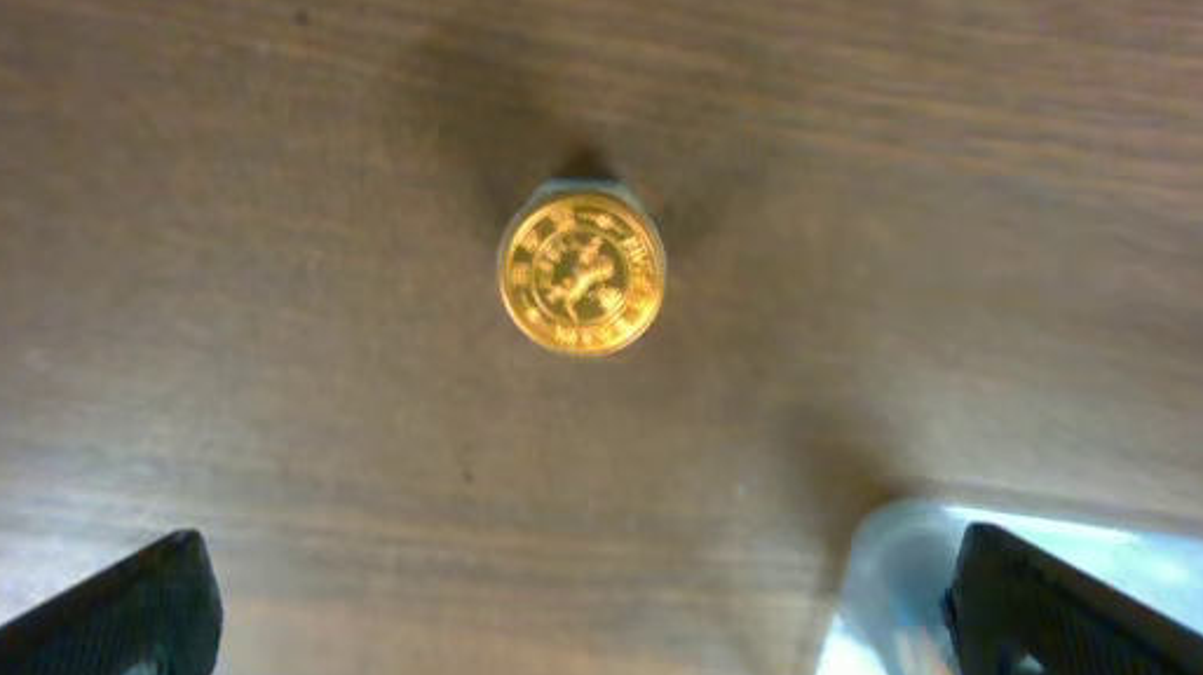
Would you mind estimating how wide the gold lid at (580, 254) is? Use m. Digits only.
0.039
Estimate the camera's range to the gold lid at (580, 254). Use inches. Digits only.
7.1
